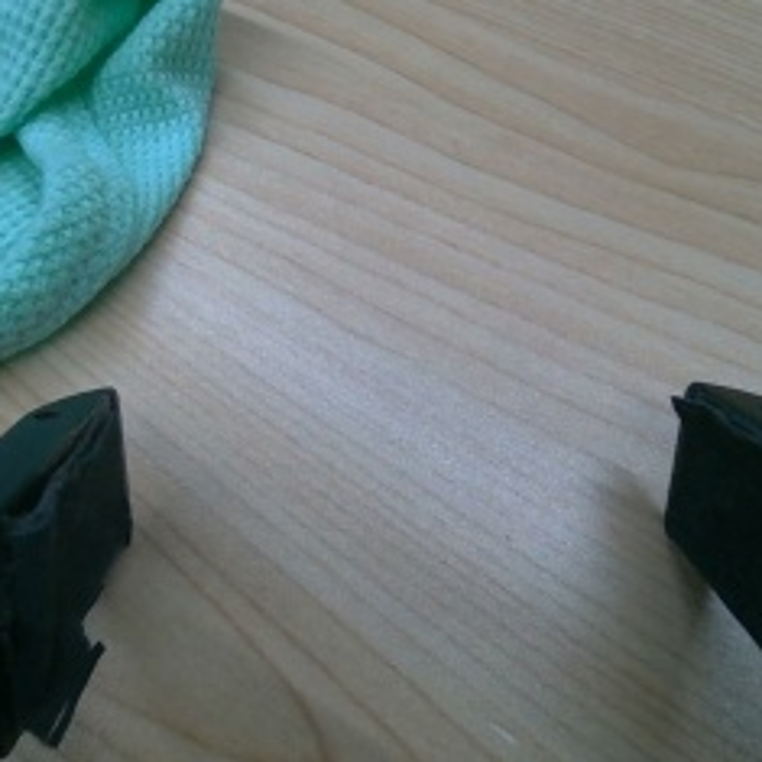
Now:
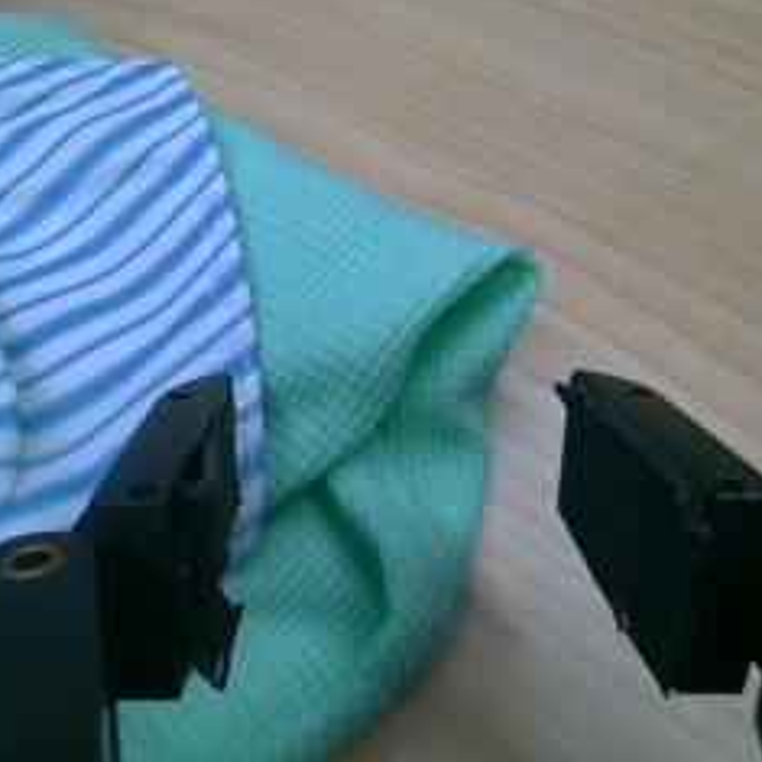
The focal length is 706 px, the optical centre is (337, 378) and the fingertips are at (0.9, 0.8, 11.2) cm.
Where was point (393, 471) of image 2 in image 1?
[96, 137]
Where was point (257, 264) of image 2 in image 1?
out of view
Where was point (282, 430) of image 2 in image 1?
out of view
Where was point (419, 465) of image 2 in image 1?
[128, 138]
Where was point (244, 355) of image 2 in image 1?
out of view
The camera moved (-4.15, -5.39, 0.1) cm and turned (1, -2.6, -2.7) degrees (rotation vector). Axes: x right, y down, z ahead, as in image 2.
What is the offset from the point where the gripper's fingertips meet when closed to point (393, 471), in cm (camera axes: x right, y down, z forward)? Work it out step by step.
Match in image 1: (96, 137)
Lens distortion: small
Corrected for the turn = (96, 137) rotated by (-1, 2.6, 2.7) degrees = (144, 144)
Shift in y = 144 − 471 = -327 px
Pixels from centre = 144 − 378 = -234 px
Depth = (focal length × move down − pixels from centre × move ahead) ÷ shift = (706 × (-5.39) − (-234) × 0.1) ÷ (-327) = (-3805.34 − (-23.4)) ÷ (-327) = -3781.94 ÷ (-327) = 11.6 cm
Right of the camera = (x − centre x) × depth ÷ focal length = (393 − 337) × 11.6 ÷ 706 = 0.9 cm
Down from the camera = (y − centre y) × depth ÷ focal length = (471 − 378) × 11.6 ÷ 706 = 1.5 cm
Offset = (right, down, depth) − fingertips = (0.9, 1.5, 11.6) − (0.9, 0.8, 11.2) = (0.0, 0.7, 0.4) cm
Between the fingers? yes
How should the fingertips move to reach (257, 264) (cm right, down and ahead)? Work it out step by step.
Match in image 1: out of view, so can't triangulate
Depth by eye ≈ 12.4 cm
Right of the camera = (x − centre x) × depth ÷ focal length = (257 − 337) × 12.4 ÷ 706 = -1.4 cm
Down from the camera = (y − centre y) × depth ÷ focal length = (264 − 378) × 12.4 ÷ 706 = -2.0 cm
Offset = (right, down, depth) − fingertips = (-1.4, -2.0, 12.4) − (0.9, 0.8, 11.2) = (-2.3, -2.8, 1.2) cm
Between the fingers? no
